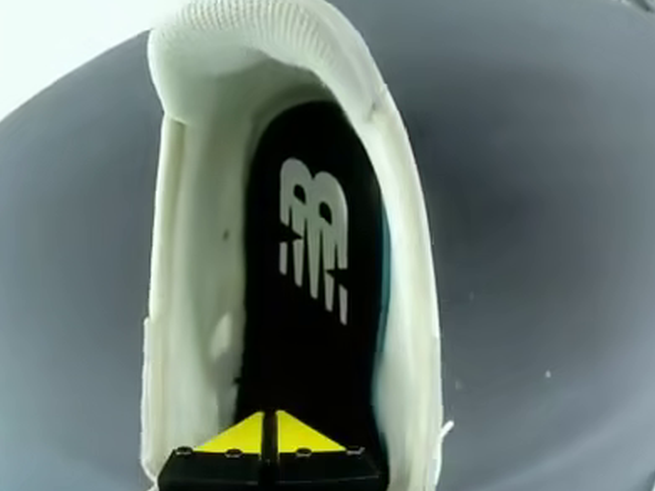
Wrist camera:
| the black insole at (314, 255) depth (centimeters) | 14 |
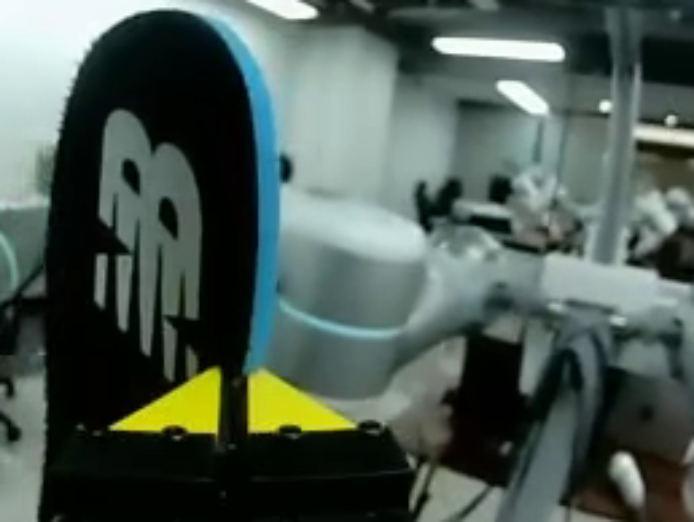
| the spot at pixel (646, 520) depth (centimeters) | 99 |
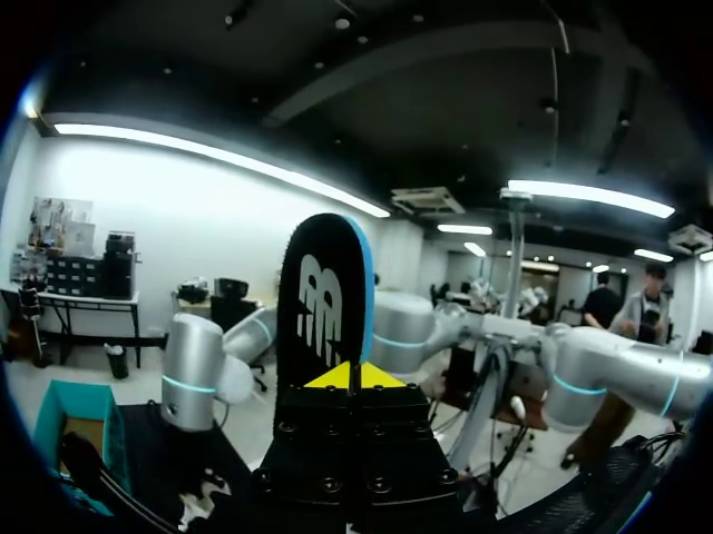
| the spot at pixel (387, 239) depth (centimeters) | 534 |
